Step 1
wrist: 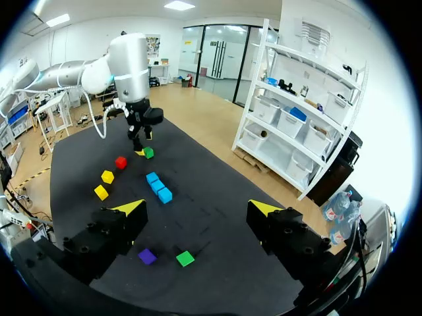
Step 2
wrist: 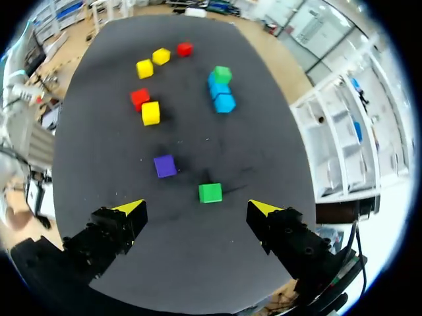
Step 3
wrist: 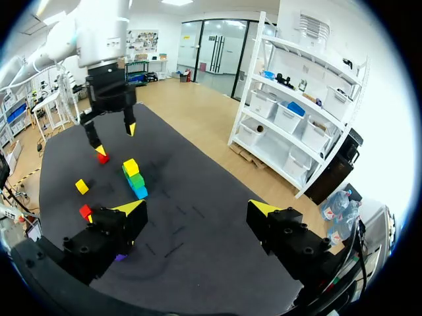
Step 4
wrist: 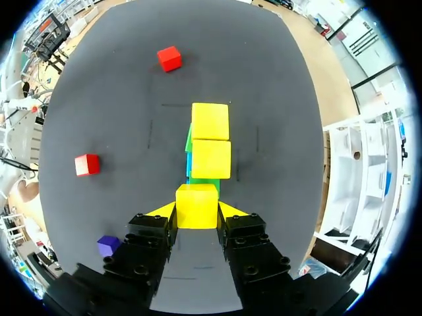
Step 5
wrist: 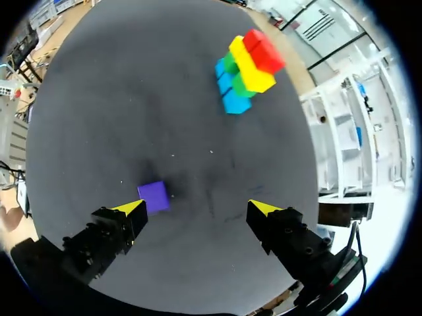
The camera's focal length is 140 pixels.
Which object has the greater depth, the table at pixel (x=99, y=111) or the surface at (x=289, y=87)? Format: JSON {"value": "surface at (x=289, y=87)"}
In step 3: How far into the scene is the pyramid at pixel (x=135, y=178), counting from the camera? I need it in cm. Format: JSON {"value_cm": 33.0}
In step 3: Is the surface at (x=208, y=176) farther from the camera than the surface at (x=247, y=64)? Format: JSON {"value": false}
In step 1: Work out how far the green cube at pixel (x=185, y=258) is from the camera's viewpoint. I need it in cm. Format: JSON {"value_cm": 24.4}
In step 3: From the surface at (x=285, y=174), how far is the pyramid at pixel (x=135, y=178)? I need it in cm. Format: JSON {"value_cm": 150.2}
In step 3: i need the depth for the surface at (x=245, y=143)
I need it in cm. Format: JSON {"value_cm": 165.0}
